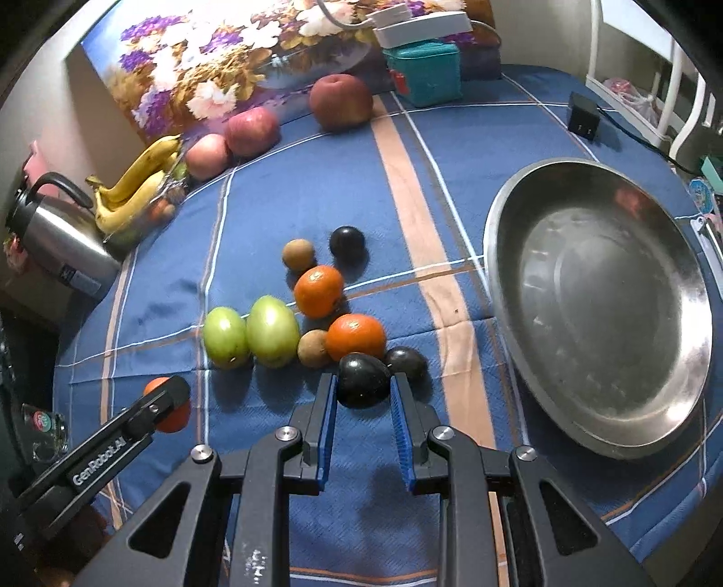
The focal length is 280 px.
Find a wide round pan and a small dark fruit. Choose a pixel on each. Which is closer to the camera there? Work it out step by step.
Wide round pan: pixel (581, 355), depth: about 14.2 cm
Small dark fruit: pixel (365, 378), depth: about 11.4 cm
Compare the depths: 11.4 < 14.2
Closer to the camera: small dark fruit
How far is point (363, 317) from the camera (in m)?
0.165
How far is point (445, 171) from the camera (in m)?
0.221
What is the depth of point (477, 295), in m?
0.176
